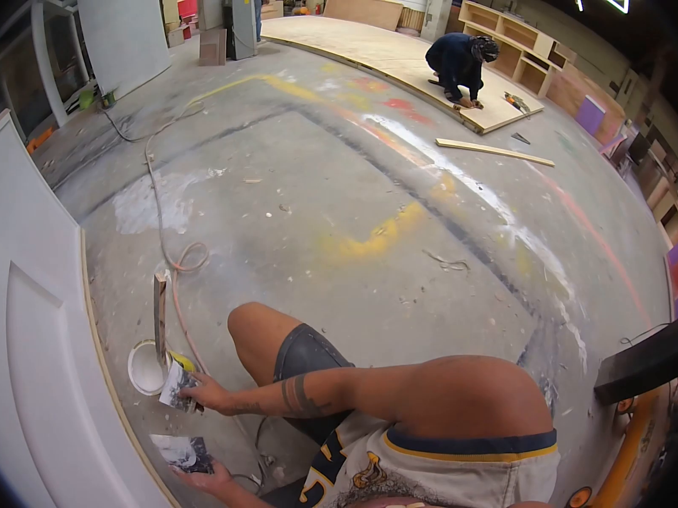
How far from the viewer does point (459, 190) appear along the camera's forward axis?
1269mm

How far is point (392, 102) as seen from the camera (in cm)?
177.7

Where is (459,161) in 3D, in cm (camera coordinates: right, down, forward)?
(75.2, -57.4, 142.6)

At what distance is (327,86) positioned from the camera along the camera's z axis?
1814 mm

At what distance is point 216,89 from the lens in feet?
5.81

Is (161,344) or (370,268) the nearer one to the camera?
(161,344)

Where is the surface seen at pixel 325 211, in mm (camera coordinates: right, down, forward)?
(-57, -184, 1106)

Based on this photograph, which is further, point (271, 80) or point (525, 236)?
point (271, 80)

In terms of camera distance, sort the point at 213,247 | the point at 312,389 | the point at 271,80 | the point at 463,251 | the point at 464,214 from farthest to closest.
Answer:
the point at 271,80 > the point at 464,214 > the point at 463,251 > the point at 213,247 > the point at 312,389

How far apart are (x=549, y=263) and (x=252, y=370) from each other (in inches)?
57.36

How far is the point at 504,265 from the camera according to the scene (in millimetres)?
1038

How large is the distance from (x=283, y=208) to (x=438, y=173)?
86.7 centimetres

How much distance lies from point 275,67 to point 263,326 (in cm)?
256.0

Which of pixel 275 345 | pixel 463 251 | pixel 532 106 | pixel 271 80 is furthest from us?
pixel 532 106

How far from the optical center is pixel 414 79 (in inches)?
76.12

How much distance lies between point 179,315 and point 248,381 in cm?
35.6

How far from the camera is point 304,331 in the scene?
0.55 m

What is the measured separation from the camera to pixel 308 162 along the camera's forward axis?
127.0 cm

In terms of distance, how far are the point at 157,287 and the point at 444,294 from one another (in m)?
0.94

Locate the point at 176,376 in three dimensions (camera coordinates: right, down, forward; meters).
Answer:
(-0.360, 0.276, 0.451)

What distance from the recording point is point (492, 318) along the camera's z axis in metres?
0.90

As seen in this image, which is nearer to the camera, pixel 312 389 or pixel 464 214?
pixel 312 389

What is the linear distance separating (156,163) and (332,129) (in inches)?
43.81
